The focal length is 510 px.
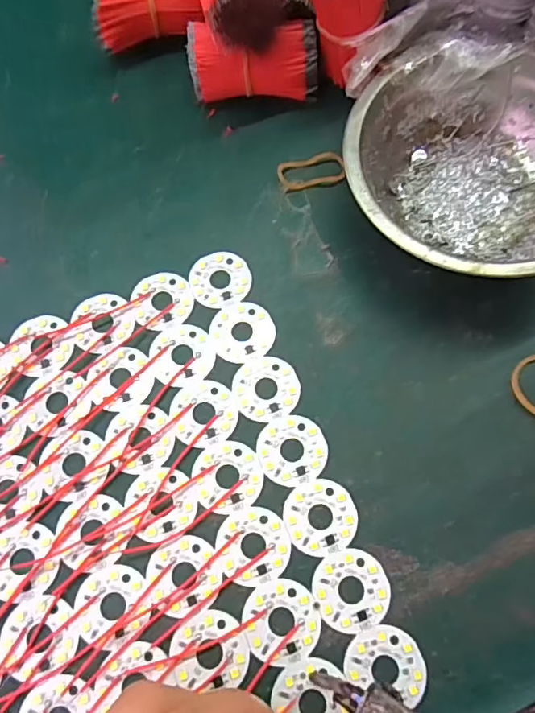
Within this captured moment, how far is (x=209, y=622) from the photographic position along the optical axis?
20.6 centimetres

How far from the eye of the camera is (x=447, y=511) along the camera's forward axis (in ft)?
0.715

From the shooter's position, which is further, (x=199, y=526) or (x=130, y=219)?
(x=130, y=219)

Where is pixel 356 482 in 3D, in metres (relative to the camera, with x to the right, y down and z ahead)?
(0.039, 0.055, 0.223)

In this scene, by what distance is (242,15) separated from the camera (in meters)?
0.248

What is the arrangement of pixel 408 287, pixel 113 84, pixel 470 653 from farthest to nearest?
pixel 113 84
pixel 408 287
pixel 470 653

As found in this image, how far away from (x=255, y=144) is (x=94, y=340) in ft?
0.463

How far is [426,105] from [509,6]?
6.1 centimetres

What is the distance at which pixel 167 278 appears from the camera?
25.8 cm

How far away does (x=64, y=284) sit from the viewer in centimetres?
25.8

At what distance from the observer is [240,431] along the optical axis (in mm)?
232

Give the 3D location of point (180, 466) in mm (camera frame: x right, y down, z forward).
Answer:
(-39, 49, 227)

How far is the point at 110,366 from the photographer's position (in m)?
0.243

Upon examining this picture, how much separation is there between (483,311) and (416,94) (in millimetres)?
117

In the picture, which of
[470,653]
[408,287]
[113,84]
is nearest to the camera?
[470,653]

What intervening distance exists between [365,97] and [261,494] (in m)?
0.193

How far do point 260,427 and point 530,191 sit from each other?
0.186m

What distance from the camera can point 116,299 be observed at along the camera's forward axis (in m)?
0.255

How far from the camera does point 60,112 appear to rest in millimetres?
296

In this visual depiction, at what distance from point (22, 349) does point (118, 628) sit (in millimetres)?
134

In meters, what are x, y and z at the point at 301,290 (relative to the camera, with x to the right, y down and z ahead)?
(0.017, -0.033, 0.255)

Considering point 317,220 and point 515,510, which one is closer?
point 515,510

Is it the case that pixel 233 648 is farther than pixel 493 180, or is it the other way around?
pixel 493 180
